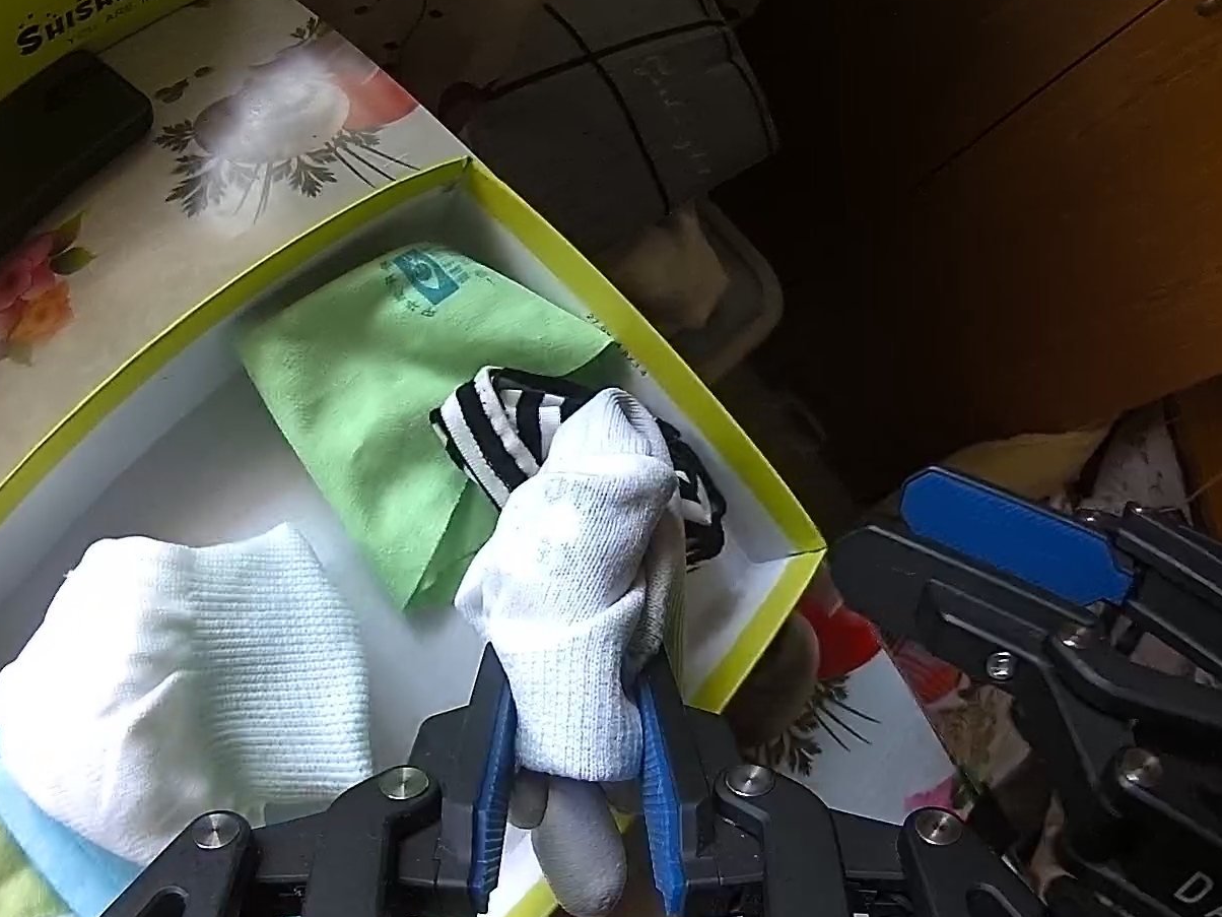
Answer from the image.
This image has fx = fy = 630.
[request] Is the pale green towel at (351,370) positioned on the right or on the left of the white knit sock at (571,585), as seen in the image?
[reply] left
[request] For moving the white knit sock to the pale green towel at (351,370), state the direction in the image: up or down.
[reply] up
[request] Is the white knit sock narrow enough to fit between fingers with a 2.5 cm opening?
[reply] nope
